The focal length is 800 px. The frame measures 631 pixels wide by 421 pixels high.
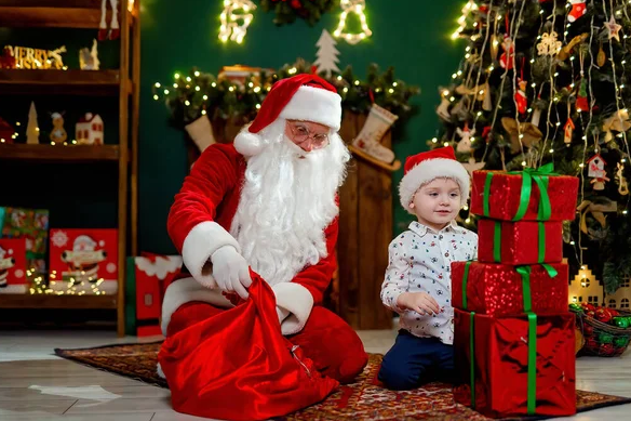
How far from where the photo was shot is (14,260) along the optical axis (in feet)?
12.8

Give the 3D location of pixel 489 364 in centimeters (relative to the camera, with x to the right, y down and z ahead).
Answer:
(44, 38, 201)

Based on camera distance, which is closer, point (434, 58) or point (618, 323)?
point (618, 323)

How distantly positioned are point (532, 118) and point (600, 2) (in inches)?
23.1

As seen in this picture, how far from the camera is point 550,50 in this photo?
361 centimetres

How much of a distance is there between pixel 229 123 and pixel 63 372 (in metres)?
1.73

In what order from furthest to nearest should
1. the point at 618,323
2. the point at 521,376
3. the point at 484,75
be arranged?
the point at 484,75 > the point at 618,323 > the point at 521,376

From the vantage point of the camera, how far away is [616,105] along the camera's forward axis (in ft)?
11.6

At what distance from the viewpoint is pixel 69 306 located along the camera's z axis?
3.87 m

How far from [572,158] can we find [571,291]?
1.92 ft

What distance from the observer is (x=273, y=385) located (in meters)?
2.12

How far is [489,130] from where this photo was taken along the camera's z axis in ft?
12.3

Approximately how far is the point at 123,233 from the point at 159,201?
0.58m

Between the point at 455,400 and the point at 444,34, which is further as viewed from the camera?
the point at 444,34

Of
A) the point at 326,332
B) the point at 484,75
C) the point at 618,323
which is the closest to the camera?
the point at 326,332

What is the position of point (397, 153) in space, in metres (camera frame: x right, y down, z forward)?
(0.46, -0.32, 4.50)

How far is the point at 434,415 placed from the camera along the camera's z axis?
6.80ft

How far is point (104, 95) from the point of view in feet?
14.3

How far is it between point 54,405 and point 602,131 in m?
2.48

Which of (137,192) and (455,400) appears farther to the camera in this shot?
(137,192)

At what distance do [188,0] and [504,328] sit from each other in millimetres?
3104

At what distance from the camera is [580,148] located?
3.49 meters

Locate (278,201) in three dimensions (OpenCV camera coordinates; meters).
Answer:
(-0.12, -0.03, 2.69)
